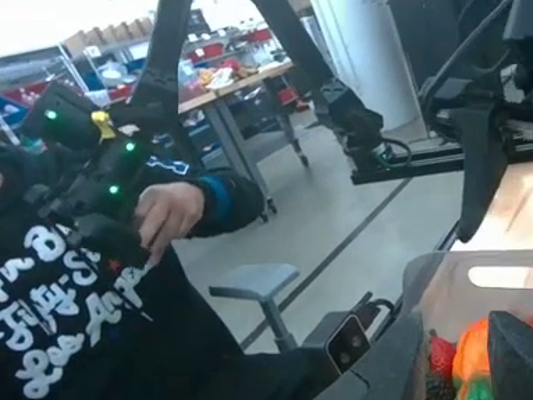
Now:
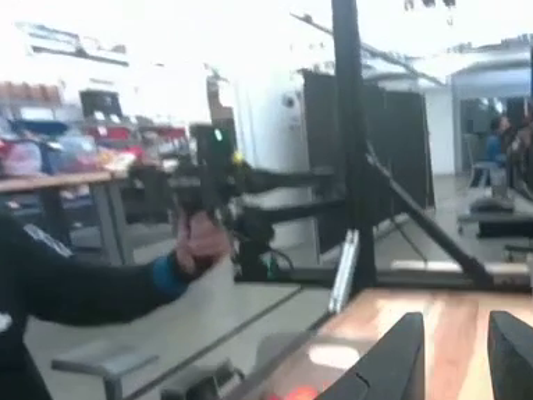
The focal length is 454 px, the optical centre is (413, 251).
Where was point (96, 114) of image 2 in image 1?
[190, 37]
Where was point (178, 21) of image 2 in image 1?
out of view
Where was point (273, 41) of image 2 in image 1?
out of view
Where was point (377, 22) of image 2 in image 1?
out of view
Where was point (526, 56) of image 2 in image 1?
out of view
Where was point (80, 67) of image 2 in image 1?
out of view
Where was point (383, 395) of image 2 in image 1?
on the gripper
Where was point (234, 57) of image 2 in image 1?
out of view
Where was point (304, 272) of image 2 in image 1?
[426, 158]
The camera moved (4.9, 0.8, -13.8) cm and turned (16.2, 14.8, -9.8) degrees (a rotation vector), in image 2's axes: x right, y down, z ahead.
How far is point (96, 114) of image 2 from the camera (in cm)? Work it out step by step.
Same point in image 1: (190, 37)
Lens distortion: small
With the camera's turn undone = (190, 37) rotated by (-16.2, -14.8, 9.8) degrees = (89, 112)
Disparity in x = 89 − 96 = -7 px, too small to triangulate
Depth by eye ≈ 414.2 cm
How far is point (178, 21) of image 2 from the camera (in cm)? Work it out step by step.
Same point in image 1: out of view, so can't triangulate
Depth by eye ≈ 420.9 cm
